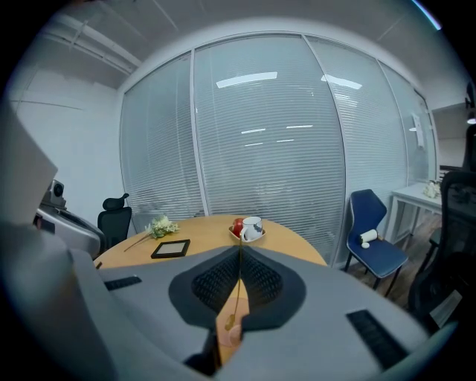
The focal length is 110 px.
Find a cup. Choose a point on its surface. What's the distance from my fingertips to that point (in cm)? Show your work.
Where the fingertips would meet: at (233, 244), depth ≈ 10.7 cm
Cup: at (251, 231), depth ≈ 39.6 cm
Ahead = object depth - fingertip depth = 39.6 - 10.7 = 28.9 cm
Right of the fingertips ≈ 4.8 cm
Down from the fingertips ≈ 9.2 cm
Distance = √(ahead² + right² + down²) = √(28.9² + 4.8² + 9.2²) = 30.7 cm
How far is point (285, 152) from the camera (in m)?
0.70
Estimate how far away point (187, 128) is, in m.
0.77
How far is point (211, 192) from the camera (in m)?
0.83
